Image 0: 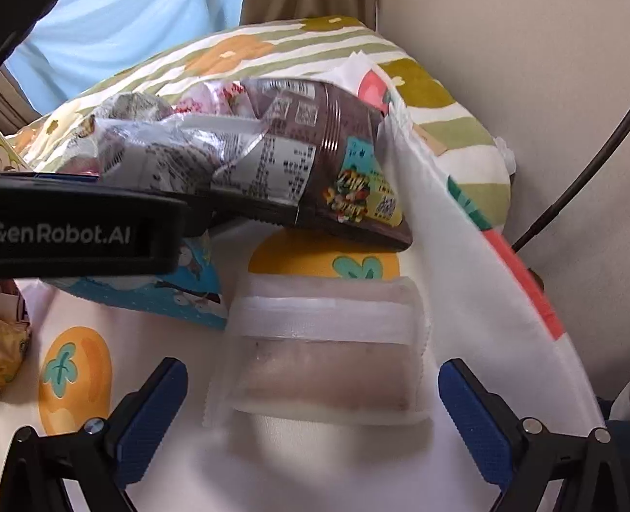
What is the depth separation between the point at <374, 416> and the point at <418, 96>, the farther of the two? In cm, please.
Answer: By about 41 centimeters.
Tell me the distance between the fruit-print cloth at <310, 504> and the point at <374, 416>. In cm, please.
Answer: ~6 centimeters
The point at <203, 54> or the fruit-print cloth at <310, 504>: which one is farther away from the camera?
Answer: The point at <203, 54>, I'd say.
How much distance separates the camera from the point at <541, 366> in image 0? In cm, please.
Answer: The depth is 8 centimeters.
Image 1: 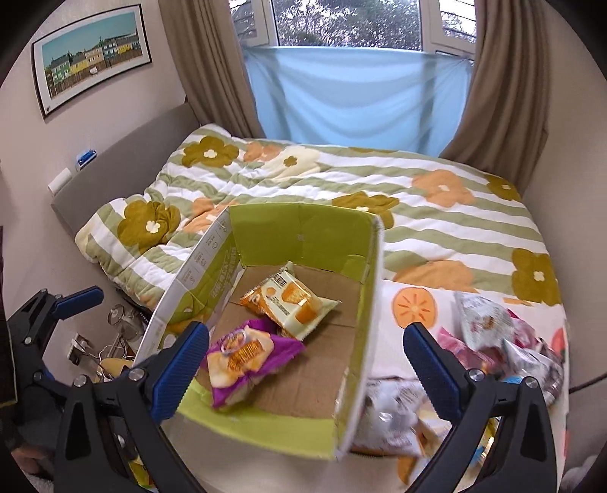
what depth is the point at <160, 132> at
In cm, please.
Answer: I'd say 100 centimeters.
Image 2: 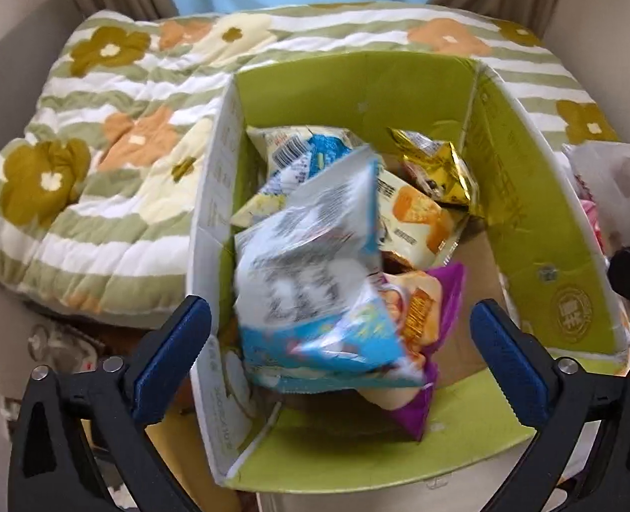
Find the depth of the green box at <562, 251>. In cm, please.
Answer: Depth: 18 centimeters.
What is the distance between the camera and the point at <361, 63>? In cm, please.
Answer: It's 24 centimeters away.
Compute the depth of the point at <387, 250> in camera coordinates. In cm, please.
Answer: Roughly 23 centimeters from the viewpoint.
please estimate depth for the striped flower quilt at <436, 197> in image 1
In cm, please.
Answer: That's 80 centimeters.
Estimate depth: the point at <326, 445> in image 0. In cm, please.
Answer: 12 centimeters, roughly.
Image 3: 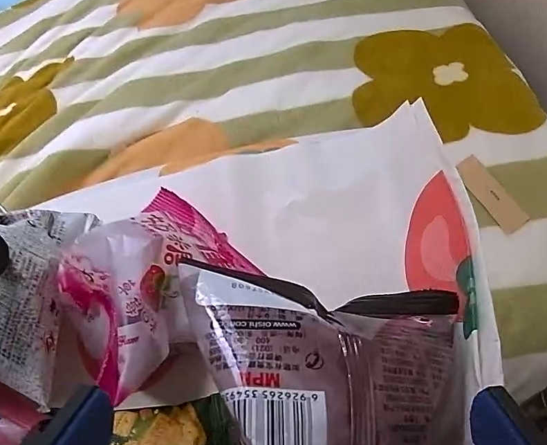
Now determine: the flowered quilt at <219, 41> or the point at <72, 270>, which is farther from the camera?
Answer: The flowered quilt at <219, 41> is more distant.
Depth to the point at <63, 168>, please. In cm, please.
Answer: About 51 centimeters from the camera.
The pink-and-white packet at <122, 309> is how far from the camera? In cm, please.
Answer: Roughly 14 centimeters.
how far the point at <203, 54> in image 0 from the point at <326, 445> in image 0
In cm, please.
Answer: Straight line: 107 centimeters.
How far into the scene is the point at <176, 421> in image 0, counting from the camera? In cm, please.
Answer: It's 13 centimeters away.
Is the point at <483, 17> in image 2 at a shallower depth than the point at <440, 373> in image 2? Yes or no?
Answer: No
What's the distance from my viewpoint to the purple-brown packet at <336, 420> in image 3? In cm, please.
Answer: Maybe 10 centimeters.
